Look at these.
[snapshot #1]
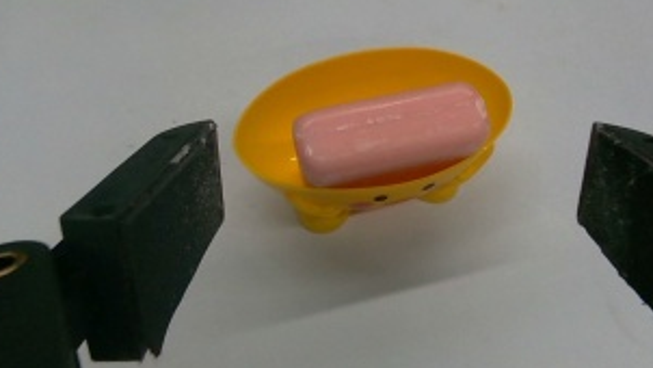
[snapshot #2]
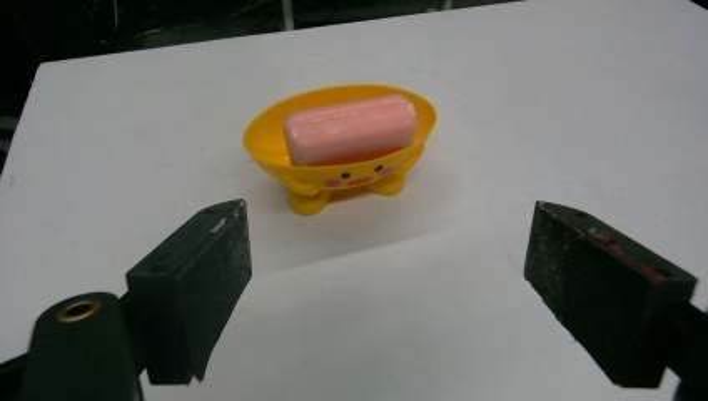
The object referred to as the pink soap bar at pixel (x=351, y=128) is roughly 3.0 inches long.
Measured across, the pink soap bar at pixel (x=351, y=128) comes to 1.3 inches.
